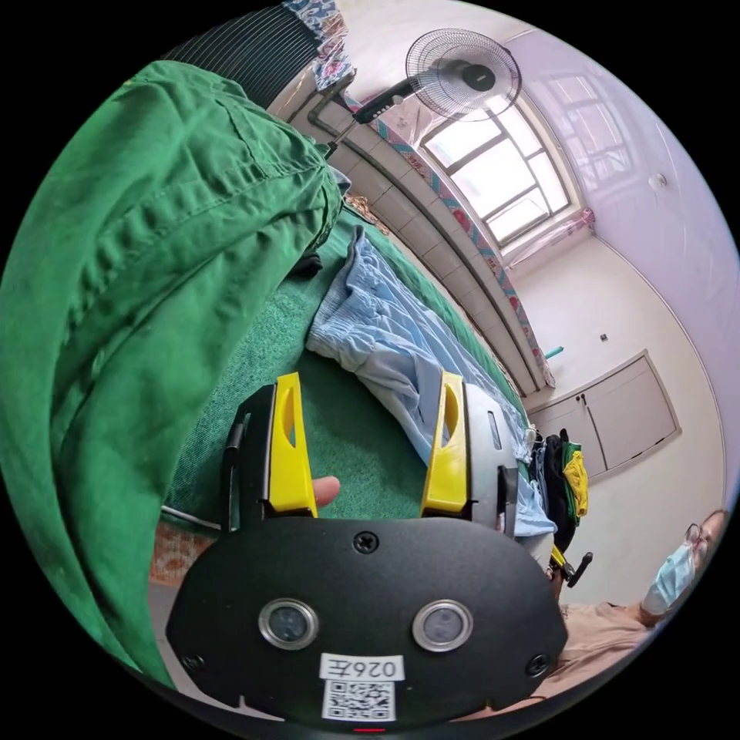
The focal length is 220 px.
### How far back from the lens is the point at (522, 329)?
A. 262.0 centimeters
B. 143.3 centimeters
A

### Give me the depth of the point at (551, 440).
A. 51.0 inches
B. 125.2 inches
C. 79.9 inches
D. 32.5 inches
A

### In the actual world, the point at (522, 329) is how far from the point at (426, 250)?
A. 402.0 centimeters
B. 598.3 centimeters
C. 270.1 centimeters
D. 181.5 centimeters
D

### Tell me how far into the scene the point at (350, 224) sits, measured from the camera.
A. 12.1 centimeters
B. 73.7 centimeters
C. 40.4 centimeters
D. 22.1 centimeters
B

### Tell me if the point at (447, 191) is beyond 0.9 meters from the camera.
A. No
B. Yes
B

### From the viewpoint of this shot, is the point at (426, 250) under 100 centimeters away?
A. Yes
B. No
B

